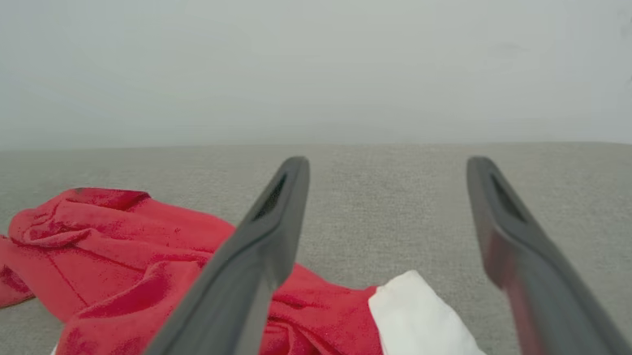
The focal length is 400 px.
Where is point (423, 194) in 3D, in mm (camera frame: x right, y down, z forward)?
(99, 16, 355)

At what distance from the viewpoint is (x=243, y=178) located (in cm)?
42.4

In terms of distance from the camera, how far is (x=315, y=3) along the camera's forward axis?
540 millimetres

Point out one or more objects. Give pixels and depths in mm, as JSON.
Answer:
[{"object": "garment", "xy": [133, 263], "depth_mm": 295}, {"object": "white sleeve", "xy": [433, 353], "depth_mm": 183}]

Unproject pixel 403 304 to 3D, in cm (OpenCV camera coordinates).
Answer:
(4.5, 6.5, 20.4)

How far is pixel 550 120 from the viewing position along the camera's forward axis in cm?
55.3

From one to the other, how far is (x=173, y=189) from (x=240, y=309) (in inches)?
14.65

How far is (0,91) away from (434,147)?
0.747m

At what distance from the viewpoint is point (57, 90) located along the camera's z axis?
714 millimetres

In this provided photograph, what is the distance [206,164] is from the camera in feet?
1.536

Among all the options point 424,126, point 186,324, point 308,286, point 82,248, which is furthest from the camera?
point 424,126

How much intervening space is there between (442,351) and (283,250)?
0.134 meters

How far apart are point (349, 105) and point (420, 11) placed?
0.177 m

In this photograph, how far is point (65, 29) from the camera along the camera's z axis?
0.647 meters

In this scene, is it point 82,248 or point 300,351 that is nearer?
point 300,351

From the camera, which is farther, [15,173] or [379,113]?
[379,113]

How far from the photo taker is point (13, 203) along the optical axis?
0.442 m

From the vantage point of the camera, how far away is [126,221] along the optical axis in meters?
0.327
